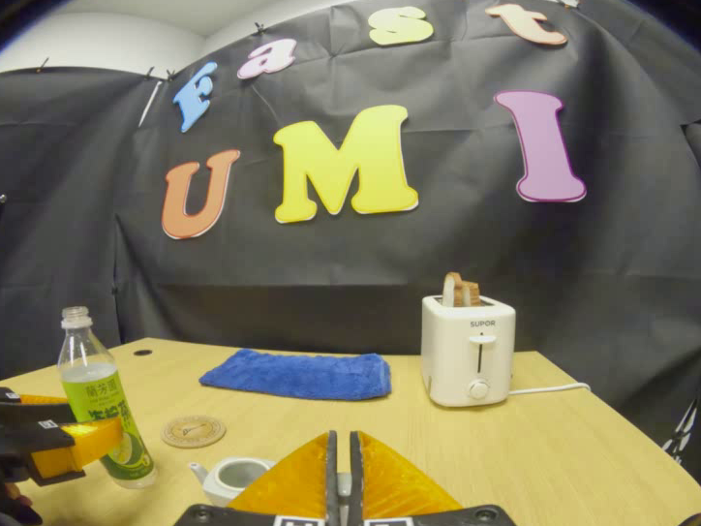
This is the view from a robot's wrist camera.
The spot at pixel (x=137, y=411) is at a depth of 0.346 m.
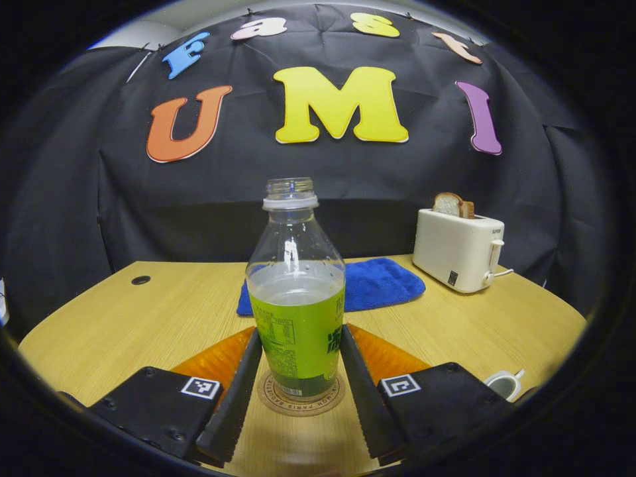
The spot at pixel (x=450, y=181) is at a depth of 0.482 m.
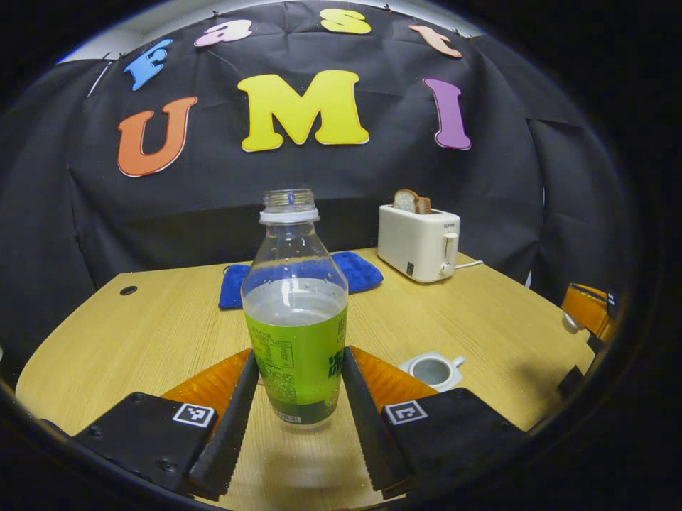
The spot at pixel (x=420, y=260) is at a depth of 0.440 m.
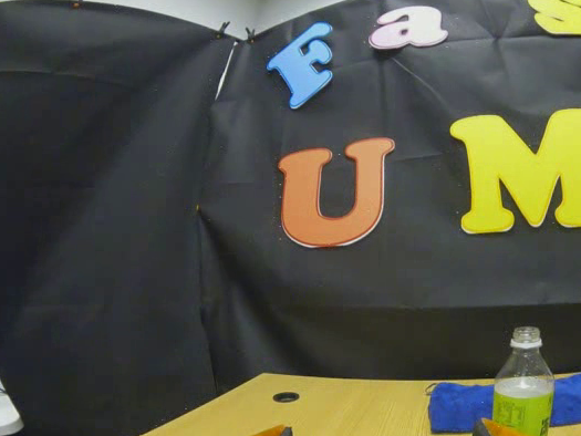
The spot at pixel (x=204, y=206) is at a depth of 0.996 m.
